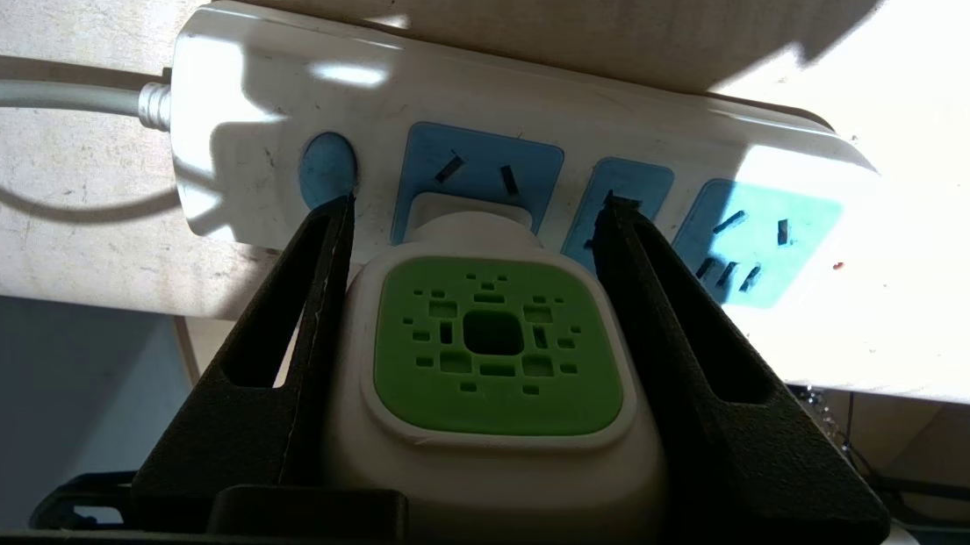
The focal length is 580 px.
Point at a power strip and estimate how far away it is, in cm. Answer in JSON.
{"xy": [456, 122], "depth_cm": 13.6}
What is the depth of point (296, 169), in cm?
14.6
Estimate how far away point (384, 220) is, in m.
0.14
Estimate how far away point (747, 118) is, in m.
0.15
